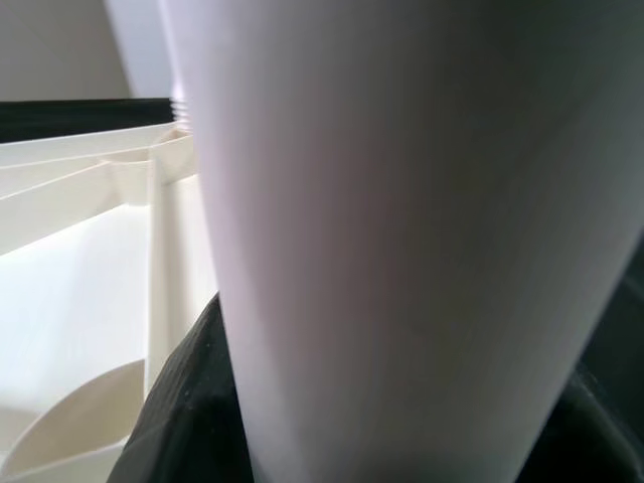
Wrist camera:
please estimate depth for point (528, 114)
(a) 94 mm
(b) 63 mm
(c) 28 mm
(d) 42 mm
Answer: d
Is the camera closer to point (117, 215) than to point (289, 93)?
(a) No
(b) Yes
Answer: a
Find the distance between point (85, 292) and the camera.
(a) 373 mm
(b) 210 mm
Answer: b
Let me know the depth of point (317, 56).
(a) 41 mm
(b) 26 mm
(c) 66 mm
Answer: a
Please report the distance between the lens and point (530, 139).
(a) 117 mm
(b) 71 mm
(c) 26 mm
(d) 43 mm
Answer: d
